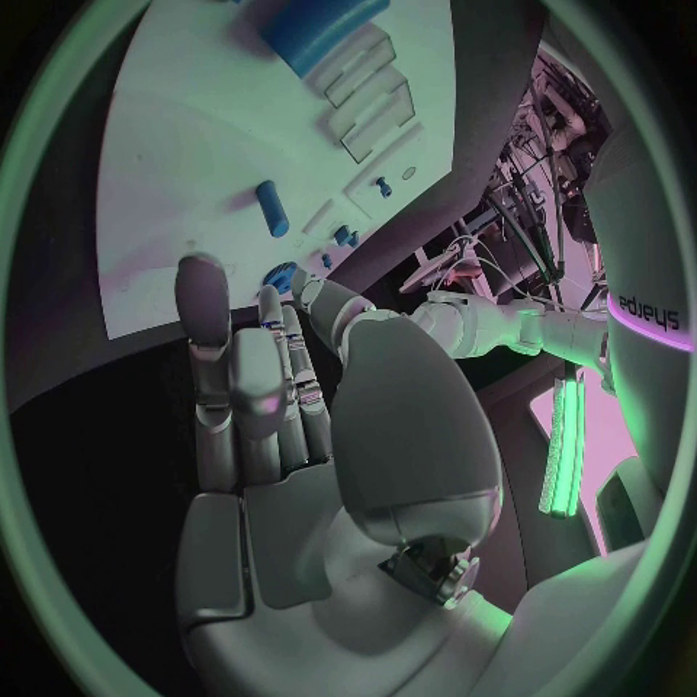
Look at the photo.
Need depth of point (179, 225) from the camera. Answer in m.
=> 0.113
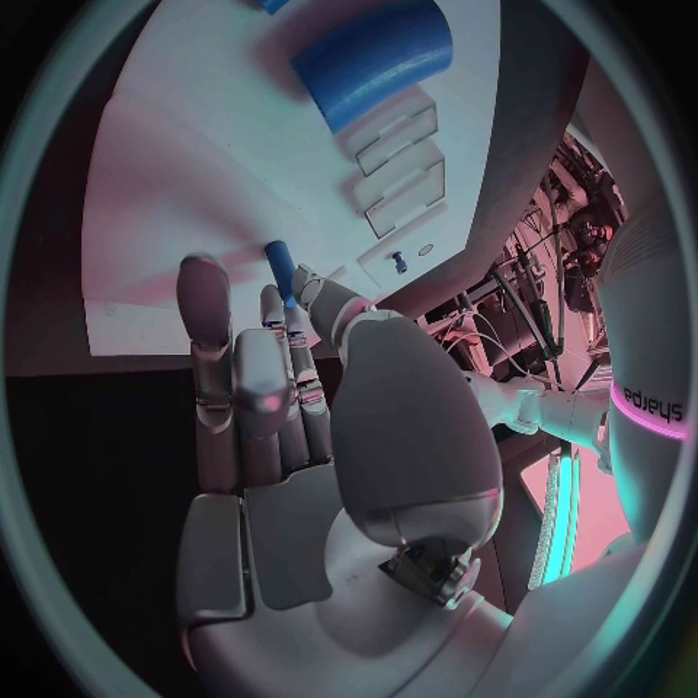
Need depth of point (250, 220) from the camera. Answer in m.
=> 0.111
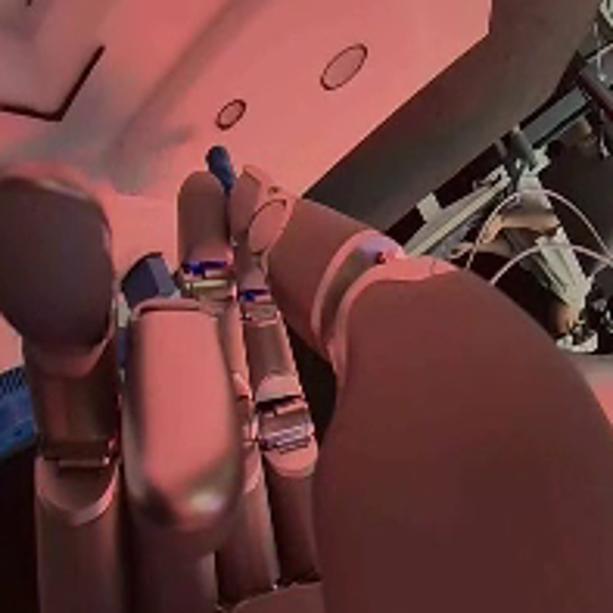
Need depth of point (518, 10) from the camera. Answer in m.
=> 0.226
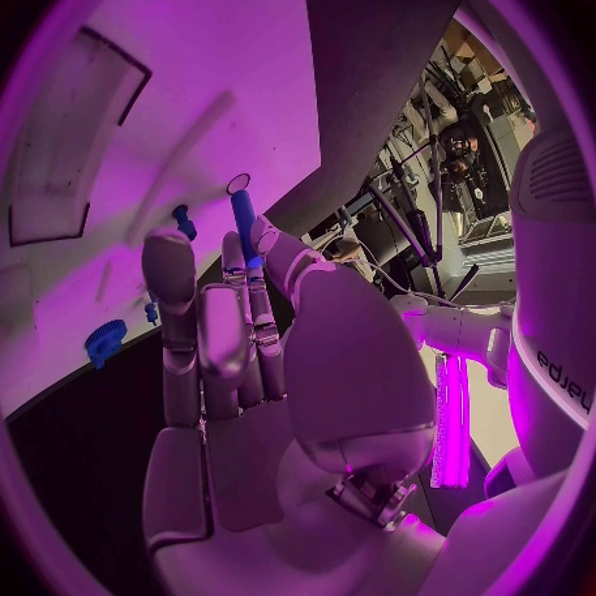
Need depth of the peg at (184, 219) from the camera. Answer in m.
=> 0.103
